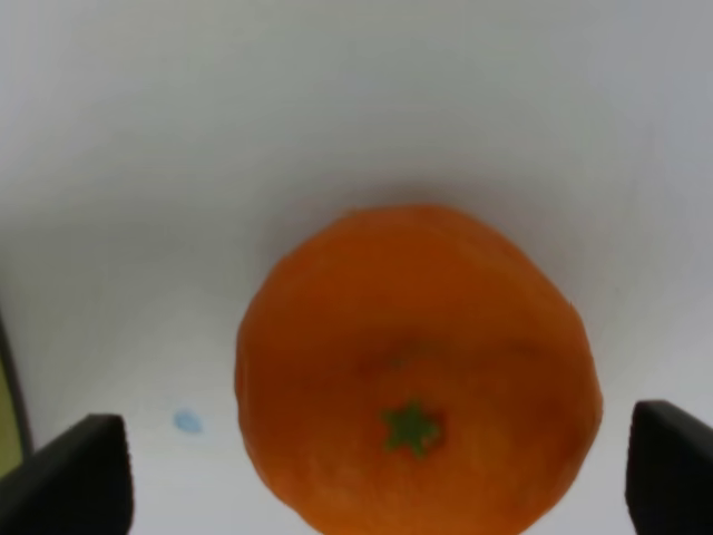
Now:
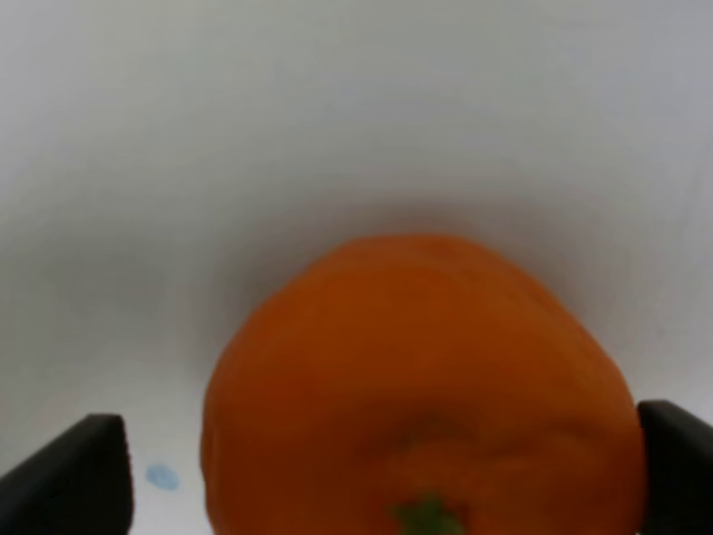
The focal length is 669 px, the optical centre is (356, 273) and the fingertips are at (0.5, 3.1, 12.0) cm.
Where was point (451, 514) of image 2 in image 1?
[430, 419]
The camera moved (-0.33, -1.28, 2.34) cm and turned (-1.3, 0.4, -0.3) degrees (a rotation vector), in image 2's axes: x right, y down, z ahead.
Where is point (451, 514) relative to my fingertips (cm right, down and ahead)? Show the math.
Match in image 1: (430, 419)
Lens distortion: small
With the camera's turn undone = (430, 419) rotated by (1.3, -0.4, 0.3) degrees = (424, 403)
Disparity in y = 403 - 514 = -111 px
Pixels from centre = 403 - 273 = 130 px
Depth = (focal length * move down - pixels from centre * move ahead) / disparity = (669 * (-1.28) - 130 * 2.34) / (-111) = (-856.32 - 304.2) / (-111) = -1160.52 / (-111) = 10.5 cm
Right of the camera = (x - centre x) * depth / focal length = (451 - 356) * 10.5 / 669 = 1.5 cm
Down from the camera = (y - centre y) * depth / focal length = (514 - 273) * 10.5 / 669 = 3.8 cm
Offset = (right, down, depth) - fingertips = (1.5, 3.8, 10.5) - (0.5, 3.1, 12.0) = (1.0, 0.7, -1.5) cm
Is that point where the fingertips would close? yes
